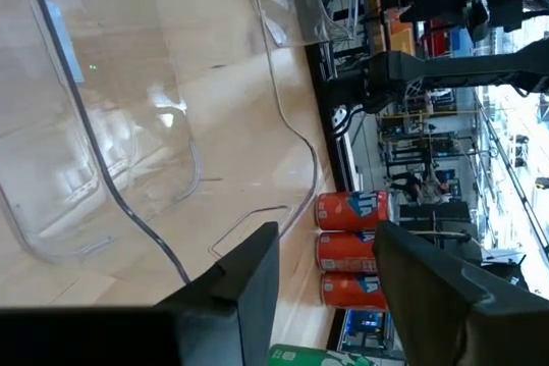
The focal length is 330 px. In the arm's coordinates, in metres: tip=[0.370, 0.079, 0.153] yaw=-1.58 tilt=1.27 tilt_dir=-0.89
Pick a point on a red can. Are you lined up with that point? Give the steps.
Red can: at (344, 248)
Going straight down, the gripper lands at: (19, 252)
Gap right in the image ≈ 0.423 m
Gap up in the image ≈ 0.038 m
Image right, in the arm's axes = (cos(yaw), sin(yaw)) = (cos(-1.58), sin(-1.58)) = (-0.009, -1.000)
Image up, in the arm's axes = (-sin(yaw), cos(yaw)) = (1.000, -0.009)
Move = gap right × image right + gap up × image up = 0.423 × (-0.009, -1.000) + 0.038 × (1.000, -0.009) = (0.034, -0.423) m
Target = tip + move = (0.370, 0.079) + (0.034, -0.423) = (0.404, -0.344) m
Distance to move = √(0.034² + (-0.423)²) = 0.424 m
Lined up (within 0.02 m)? 0.424 ≥ 0.02, so no
